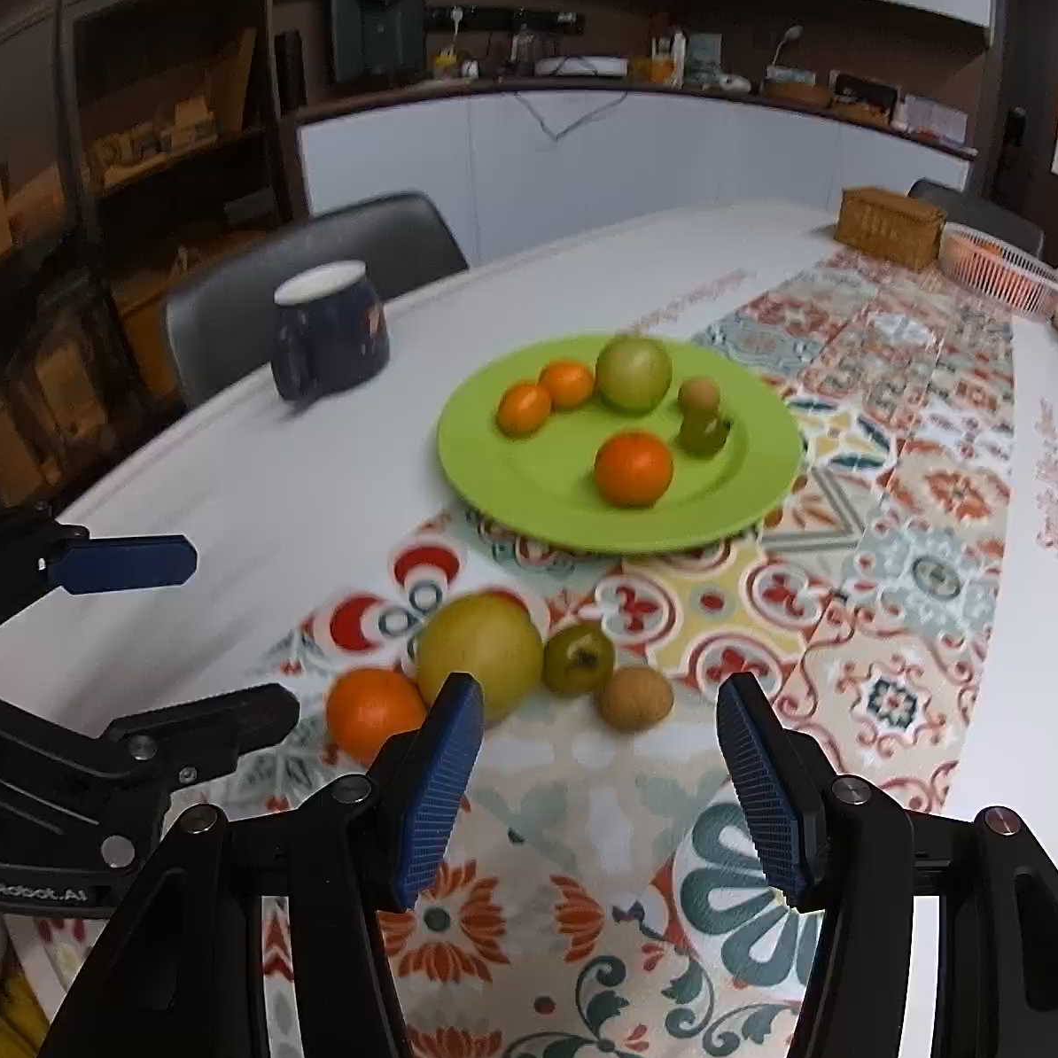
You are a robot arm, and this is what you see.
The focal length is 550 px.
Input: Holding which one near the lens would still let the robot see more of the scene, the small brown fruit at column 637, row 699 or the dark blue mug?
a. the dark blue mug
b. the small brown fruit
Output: b. the small brown fruit
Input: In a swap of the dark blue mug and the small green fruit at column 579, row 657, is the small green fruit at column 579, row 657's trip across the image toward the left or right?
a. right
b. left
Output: b. left
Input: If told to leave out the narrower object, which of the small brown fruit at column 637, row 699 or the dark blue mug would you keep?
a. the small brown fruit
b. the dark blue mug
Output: b. the dark blue mug
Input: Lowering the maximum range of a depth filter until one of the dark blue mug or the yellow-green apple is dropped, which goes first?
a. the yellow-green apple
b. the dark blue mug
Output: b. the dark blue mug
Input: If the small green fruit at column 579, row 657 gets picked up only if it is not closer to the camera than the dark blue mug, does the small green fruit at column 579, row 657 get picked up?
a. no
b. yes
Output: a. no
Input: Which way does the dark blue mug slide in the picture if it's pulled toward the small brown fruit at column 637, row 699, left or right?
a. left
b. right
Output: b. right
